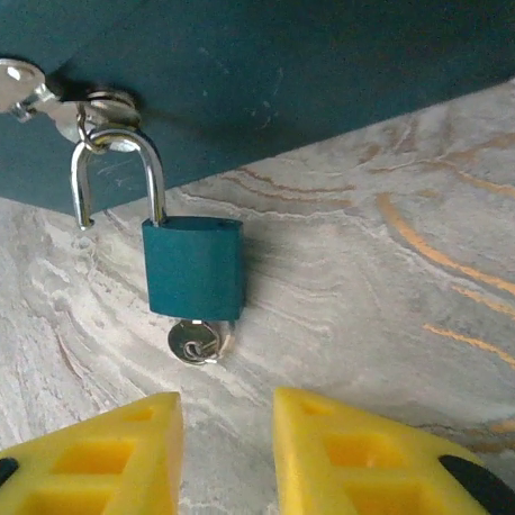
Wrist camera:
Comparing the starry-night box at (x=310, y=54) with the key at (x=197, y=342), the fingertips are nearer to the key.
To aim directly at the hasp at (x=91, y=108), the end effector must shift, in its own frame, up.
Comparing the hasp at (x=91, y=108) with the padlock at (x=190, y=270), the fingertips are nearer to the padlock.
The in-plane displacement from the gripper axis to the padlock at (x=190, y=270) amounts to 0.009 m to the left and 0.022 m up.
